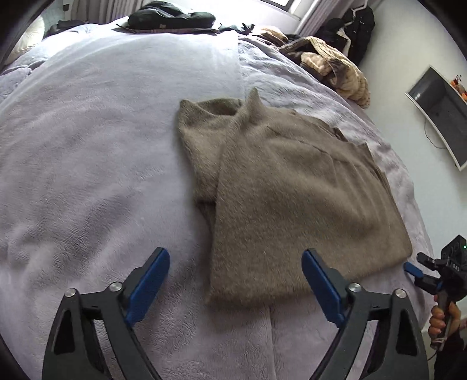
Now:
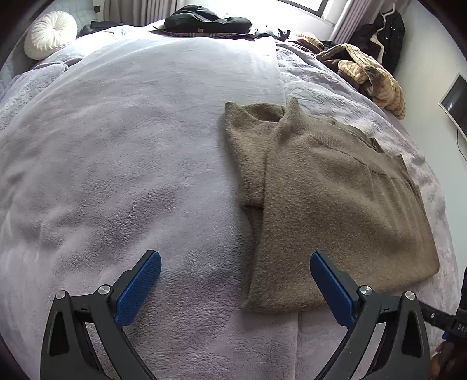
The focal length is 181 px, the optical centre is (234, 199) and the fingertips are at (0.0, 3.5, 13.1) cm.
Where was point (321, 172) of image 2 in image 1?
[279, 162]
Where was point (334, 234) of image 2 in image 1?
[296, 222]
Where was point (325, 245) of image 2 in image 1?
[288, 234]
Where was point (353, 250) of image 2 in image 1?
[318, 237]
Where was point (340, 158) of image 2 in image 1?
[299, 148]
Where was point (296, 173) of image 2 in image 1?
[253, 163]
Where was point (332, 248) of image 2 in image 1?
[295, 236]
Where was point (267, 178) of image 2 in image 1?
[222, 168]
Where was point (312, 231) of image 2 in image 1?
[272, 220]
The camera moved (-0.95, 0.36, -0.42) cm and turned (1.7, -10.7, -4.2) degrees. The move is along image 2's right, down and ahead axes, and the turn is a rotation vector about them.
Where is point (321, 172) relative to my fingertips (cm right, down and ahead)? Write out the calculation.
In image 1: (279, 162)
Lens distortion: small
With the camera's turn undone = (279, 162) rotated by (-1.7, 10.7, 4.2) degrees = (319, 170)
Shift in x = 319 − 321 = -2 px, too small to triangulate
Depth ≈ 18.8 cm
Right of the camera ≈ 9.8 cm
Down from the camera ≈ -3.0 cm
Offset = (right, down, depth) − fingertips = (9.8, -3.0, 18.8) − (0.0, 3.5, 13.1) = (9.8, -6.5, 5.7) cm
Is that point where the fingertips would close? no
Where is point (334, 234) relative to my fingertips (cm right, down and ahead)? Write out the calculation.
In image 1: (296, 222)
Lens distortion: too large to triangulate
Depth ≈ 15.4 cm
Right of the camera ≈ 9.6 cm
Down from the camera ≈ 3.4 cm
Offset = (right, down, depth) − fingertips = (9.6, 3.4, 15.4) − (0.0, 3.5, 13.1) = (9.6, -0.1, 2.3) cm
Is that point where the fingertips would close? no
